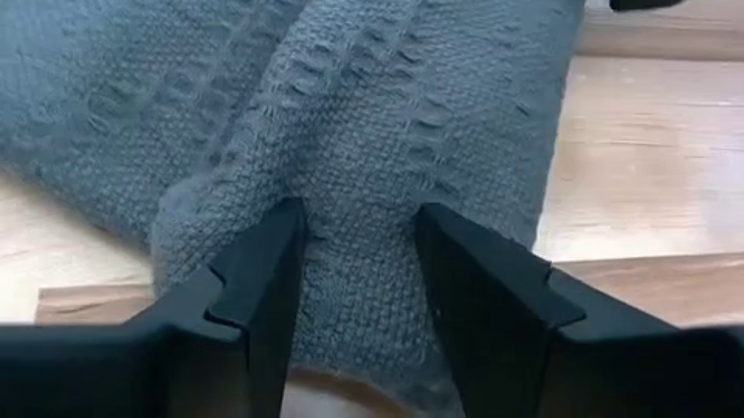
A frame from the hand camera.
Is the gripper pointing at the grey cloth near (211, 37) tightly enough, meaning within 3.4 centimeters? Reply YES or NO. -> NO
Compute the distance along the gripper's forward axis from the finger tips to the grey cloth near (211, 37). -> 40 millimeters
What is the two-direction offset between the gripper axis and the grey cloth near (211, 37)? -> left 40 millimeters, up 36 millimeters
